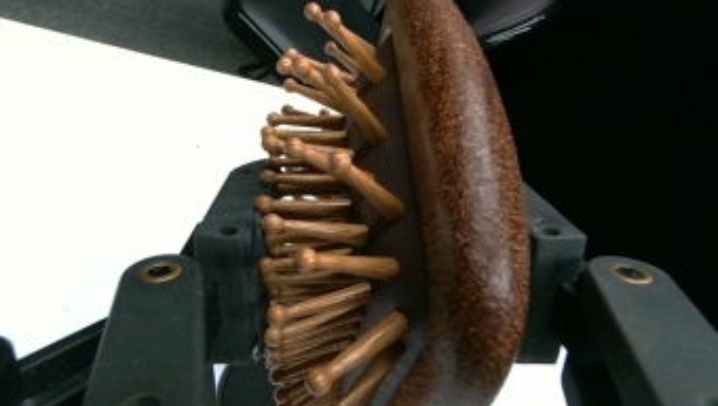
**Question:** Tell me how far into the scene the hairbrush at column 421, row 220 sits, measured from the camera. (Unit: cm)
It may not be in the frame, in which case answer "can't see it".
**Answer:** around 7.3 centimetres

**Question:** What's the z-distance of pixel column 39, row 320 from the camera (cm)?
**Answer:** around 20.2 centimetres

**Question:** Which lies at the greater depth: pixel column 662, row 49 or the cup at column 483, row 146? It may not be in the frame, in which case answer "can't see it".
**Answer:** can't see it

